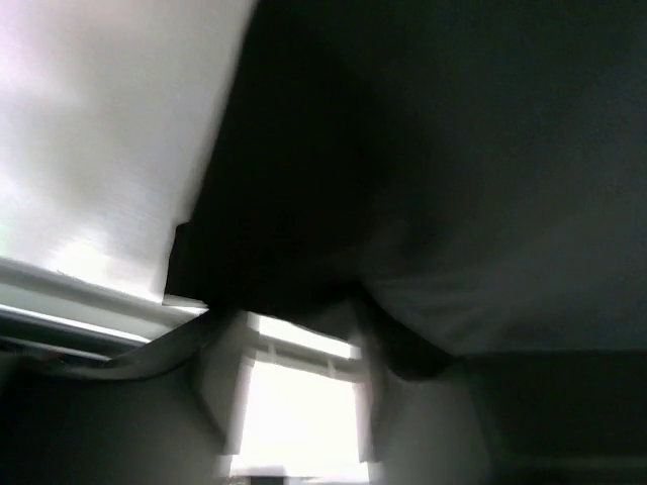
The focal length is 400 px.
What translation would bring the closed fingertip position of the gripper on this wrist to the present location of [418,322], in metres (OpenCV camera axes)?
(0.053, 0.019, 0.036)

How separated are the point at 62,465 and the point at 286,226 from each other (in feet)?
0.303

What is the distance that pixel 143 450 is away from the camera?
0.211 ft

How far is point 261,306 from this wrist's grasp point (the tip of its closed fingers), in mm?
26

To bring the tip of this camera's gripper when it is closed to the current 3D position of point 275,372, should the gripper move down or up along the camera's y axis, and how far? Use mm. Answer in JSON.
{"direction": "down", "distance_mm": 66}

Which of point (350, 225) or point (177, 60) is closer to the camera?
point (177, 60)

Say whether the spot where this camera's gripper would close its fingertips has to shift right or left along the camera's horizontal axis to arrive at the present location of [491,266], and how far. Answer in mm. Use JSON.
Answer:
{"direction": "right", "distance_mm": 73}

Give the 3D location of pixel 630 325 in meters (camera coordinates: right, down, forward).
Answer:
(0.167, 0.042, 0.208)

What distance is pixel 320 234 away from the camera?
0.444 ft

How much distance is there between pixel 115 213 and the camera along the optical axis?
0.413ft

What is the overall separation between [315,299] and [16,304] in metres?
0.132

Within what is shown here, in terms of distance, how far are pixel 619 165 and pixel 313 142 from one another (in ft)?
0.298

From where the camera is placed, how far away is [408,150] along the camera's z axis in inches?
4.24

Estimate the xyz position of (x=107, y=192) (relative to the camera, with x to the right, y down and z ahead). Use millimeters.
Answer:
(-62, -16, 118)

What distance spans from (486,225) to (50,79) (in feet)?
0.424

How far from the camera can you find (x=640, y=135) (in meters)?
0.108

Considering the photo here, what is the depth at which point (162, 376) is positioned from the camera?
2.66 inches

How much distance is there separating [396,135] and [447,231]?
0.046m

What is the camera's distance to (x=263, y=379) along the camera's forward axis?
0.875ft

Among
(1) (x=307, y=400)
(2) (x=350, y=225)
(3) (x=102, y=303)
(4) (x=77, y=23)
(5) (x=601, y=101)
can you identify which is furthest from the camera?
(1) (x=307, y=400)

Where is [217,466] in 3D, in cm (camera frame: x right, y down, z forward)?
(-2.6, 5.8, 10.4)

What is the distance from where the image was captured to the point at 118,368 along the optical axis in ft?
0.229

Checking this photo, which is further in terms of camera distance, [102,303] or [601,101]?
[102,303]

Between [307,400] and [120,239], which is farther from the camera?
[307,400]

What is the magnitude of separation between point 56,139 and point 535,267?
16.6cm

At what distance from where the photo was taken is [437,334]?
19.5 cm

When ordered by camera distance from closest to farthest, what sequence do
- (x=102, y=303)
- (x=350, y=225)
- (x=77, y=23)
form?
(x=77, y=23) → (x=350, y=225) → (x=102, y=303)
